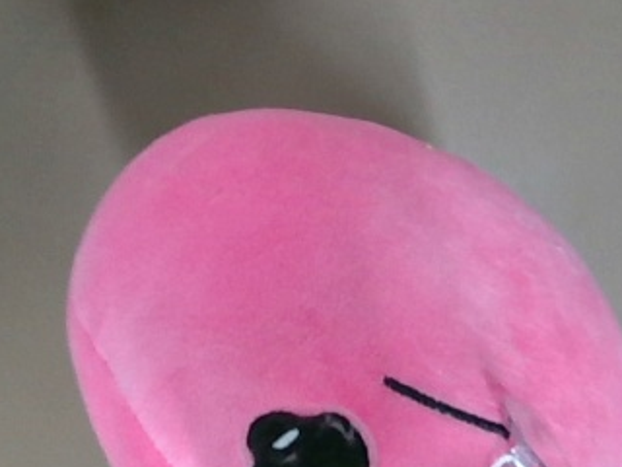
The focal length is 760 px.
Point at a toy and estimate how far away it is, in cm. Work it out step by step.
Pixel: (308, 288)
Opposite edges: (107, 457), (609, 311)
Apparent span = √((609 - 107)² + (457 - 311)²) = 523 px
True span ≈ 12.9 cm
Distance = focal length · true span / apparent span = 760 · 12.9 / 523 = 18.7 cm
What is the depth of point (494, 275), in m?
0.177
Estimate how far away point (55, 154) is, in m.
0.454
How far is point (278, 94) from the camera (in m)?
0.448
